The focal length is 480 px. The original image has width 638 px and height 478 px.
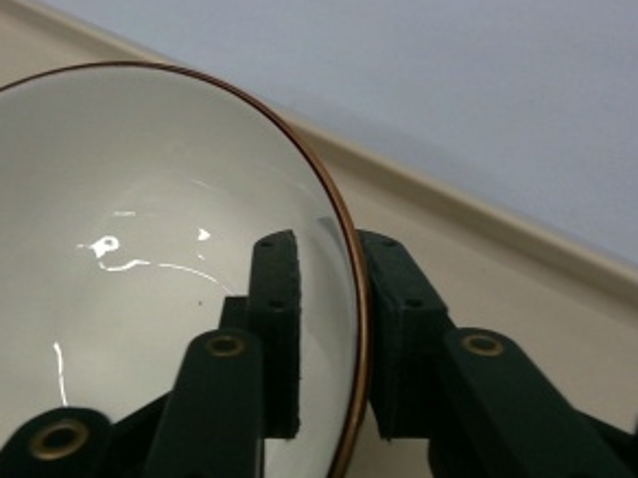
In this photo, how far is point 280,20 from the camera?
0.18m

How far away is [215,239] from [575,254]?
9.4cm

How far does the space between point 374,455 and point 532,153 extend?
10.1 cm

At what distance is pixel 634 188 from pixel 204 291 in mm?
126

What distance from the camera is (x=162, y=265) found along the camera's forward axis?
128mm

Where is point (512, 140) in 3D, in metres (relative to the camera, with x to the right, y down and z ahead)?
(0.060, -0.031, 0.154)

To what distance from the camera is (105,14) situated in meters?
0.20

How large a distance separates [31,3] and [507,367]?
232 mm

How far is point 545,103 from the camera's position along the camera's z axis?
0.516 ft

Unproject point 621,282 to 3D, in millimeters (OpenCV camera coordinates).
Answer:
(77, 11, 126)

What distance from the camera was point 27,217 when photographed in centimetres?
10.1

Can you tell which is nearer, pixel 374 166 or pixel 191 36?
pixel 374 166

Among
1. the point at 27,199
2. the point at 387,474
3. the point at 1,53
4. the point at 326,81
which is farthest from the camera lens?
the point at 1,53

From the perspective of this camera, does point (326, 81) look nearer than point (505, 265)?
No

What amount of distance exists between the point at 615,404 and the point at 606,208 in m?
0.06

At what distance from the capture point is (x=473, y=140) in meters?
0.15

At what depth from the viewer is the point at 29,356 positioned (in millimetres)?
114

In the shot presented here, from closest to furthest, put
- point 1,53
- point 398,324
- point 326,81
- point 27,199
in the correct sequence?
point 398,324 < point 27,199 < point 326,81 < point 1,53

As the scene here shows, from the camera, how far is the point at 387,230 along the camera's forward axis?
0.477 ft

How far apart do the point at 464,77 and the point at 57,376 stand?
6.14 inches

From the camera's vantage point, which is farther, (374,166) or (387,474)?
(374,166)

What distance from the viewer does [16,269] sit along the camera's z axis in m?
0.10

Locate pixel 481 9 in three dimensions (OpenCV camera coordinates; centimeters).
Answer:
(5.8, -8.3, 17.5)
